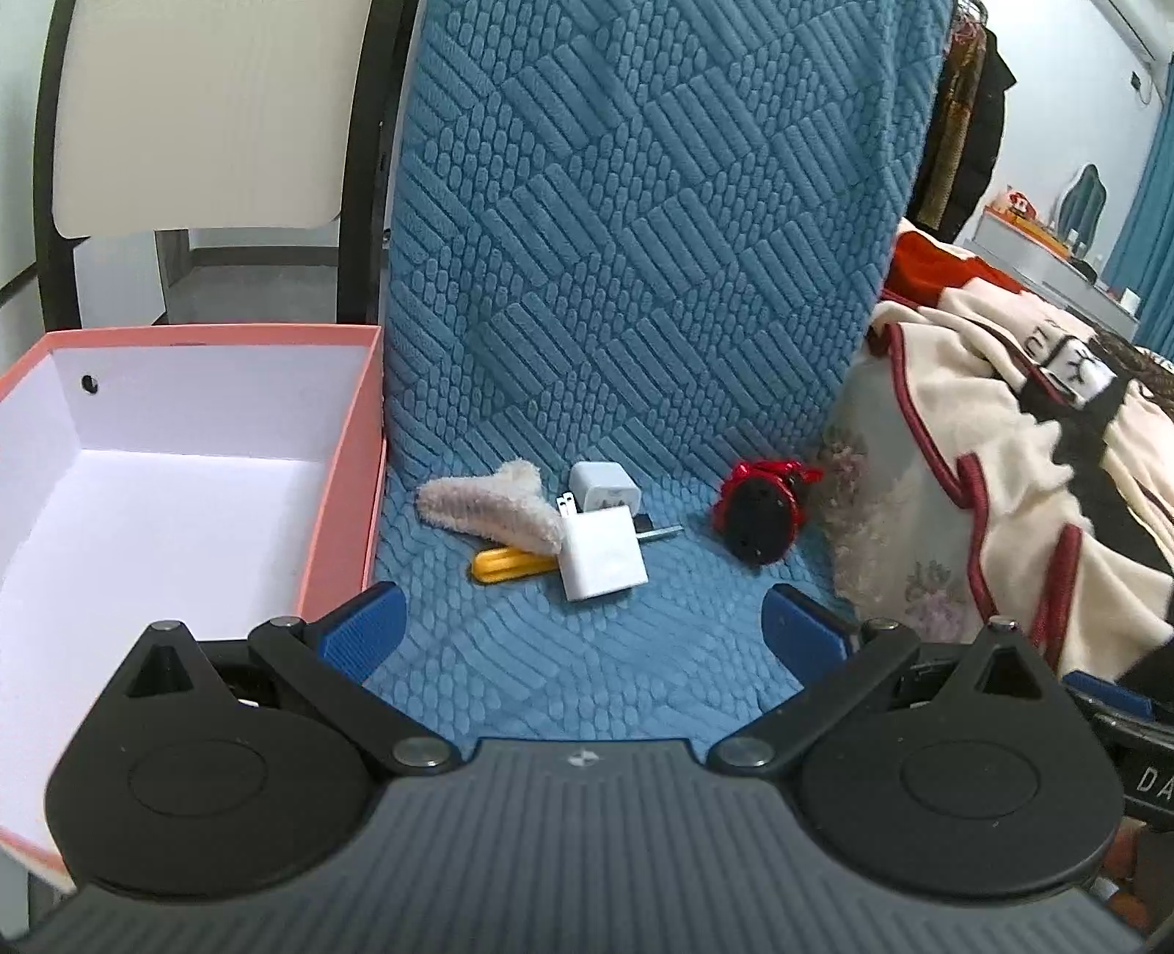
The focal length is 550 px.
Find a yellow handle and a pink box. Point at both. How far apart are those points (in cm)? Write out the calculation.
Yellow handle: at (499, 564), depth ≈ 34.7 cm
Pink box: at (210, 492), depth ≈ 34.8 cm
Offset across the image ≈ 23.5 cm
Depth offset = 34.8 - 34.7 = 0.1 cm
Straight-line distance = sqrt(offset across the image^2 + depth offset^2) = sqrt(23.5^2 + 0.1^2) = 23.5 cm
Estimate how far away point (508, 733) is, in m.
0.266
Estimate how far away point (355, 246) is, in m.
0.322
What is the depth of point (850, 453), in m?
0.426
